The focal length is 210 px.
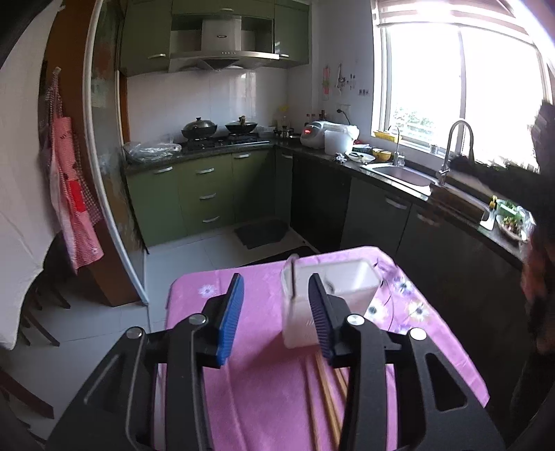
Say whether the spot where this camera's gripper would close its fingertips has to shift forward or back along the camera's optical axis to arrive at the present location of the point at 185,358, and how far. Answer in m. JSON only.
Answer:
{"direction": "back", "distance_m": 0.074}

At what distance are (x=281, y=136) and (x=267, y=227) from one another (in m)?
0.910

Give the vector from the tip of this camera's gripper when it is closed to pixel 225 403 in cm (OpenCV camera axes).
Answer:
(-7.9, 24.5, 11.6)

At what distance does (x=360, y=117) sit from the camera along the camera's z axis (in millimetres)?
1514

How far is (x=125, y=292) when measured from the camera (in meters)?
1.112

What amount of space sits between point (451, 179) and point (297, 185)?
1147mm

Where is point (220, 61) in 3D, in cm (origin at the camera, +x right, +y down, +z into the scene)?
(-47.7, -144.2, 139.0)

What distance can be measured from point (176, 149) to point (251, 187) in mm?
741

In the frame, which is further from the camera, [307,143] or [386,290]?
[307,143]

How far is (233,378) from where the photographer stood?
11.39 inches

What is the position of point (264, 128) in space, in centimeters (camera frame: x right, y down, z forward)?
(-11.9, -107.7, 213.9)

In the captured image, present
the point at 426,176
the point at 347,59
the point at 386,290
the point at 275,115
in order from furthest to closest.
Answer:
the point at 275,115, the point at 347,59, the point at 426,176, the point at 386,290

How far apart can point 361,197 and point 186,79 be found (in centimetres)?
188.0

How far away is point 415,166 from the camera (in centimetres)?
121.0

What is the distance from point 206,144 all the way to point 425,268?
1.821m

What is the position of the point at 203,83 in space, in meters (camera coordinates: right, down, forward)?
(-0.703, -1.408, 1.652)

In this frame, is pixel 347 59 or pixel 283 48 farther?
pixel 283 48

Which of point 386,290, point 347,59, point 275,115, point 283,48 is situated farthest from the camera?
point 275,115

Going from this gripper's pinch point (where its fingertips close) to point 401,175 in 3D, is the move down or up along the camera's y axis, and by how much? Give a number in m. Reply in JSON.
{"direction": "up", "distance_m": 0.378}

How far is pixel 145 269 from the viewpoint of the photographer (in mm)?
1496

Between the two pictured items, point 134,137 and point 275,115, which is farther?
point 275,115

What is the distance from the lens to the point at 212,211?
180.3 centimetres

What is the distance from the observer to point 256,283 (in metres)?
0.491

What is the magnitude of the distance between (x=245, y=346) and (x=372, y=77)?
1866 mm

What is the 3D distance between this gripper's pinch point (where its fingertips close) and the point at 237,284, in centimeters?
2.9

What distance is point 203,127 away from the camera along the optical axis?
1568 millimetres

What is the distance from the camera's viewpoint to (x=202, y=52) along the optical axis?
46.45 inches
